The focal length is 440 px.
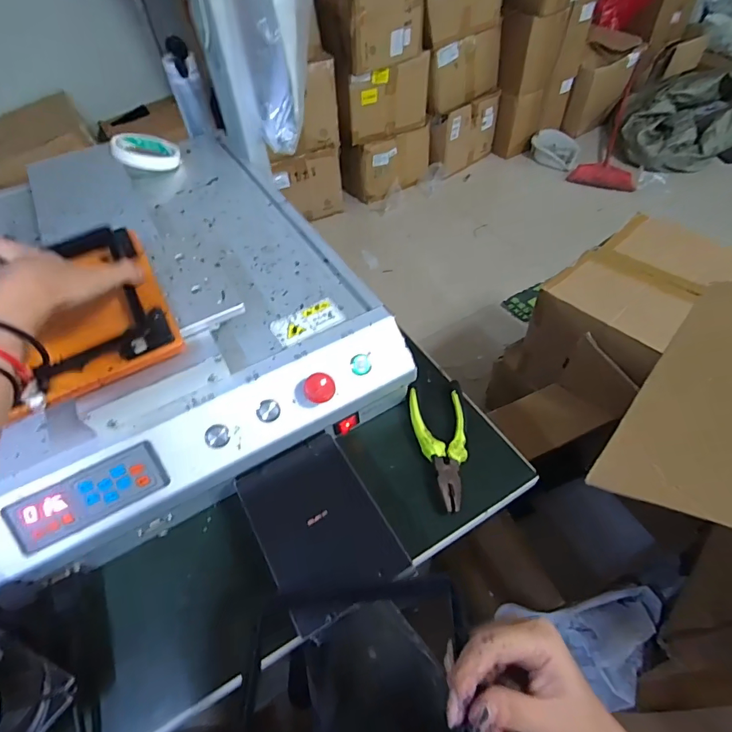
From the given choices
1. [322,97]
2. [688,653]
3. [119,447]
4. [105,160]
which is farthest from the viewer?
[322,97]

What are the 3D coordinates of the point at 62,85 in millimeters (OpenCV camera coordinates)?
(-1187, -1099, 1705)

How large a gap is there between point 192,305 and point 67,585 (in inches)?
10.81

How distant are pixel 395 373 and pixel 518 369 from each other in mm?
795

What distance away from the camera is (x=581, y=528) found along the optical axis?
0.82 metres

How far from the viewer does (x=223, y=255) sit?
0.52 meters

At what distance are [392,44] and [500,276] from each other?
0.99m

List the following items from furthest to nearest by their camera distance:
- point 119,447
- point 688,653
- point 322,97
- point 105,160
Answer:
point 322,97
point 105,160
point 688,653
point 119,447

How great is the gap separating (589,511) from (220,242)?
2.555 feet

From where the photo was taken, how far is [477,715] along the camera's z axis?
0.702 ft

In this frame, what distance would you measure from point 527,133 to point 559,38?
1.355ft

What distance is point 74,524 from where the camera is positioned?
0.35 m

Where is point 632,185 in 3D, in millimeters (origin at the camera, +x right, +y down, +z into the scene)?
(1256, -849, 2052)

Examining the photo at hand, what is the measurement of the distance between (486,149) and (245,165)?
6.705ft

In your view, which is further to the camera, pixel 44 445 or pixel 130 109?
pixel 130 109

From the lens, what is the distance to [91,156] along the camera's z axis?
64.8cm

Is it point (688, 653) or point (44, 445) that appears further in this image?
point (688, 653)

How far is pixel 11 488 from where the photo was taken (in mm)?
352

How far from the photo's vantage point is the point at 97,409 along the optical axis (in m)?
0.36

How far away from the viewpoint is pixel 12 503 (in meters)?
0.34

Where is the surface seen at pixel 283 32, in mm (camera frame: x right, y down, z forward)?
(-102, -411, 536)

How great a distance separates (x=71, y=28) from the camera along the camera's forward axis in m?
1.60

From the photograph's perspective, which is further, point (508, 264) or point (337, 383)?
point (508, 264)
